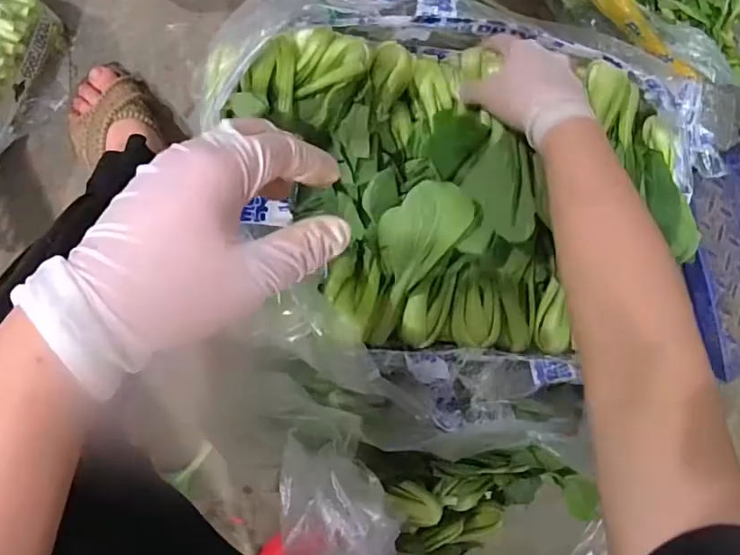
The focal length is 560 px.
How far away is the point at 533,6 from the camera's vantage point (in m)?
0.66

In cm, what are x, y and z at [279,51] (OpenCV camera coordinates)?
(-7.9, -20.7, 47.2)

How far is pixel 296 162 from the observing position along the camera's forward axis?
0.26 metres

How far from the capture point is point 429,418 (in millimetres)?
492

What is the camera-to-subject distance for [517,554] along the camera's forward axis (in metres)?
0.58

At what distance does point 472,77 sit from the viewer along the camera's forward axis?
49.8cm

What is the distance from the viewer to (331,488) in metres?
0.26

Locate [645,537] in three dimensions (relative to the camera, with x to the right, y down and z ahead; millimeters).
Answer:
(145, 130, 238)

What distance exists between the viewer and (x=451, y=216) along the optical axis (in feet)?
1.67

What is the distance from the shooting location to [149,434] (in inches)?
25.04

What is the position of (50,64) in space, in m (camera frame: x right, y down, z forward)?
(-0.399, -0.282, 0.583)

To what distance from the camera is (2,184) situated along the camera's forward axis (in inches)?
23.67

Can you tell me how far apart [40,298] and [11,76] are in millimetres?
505
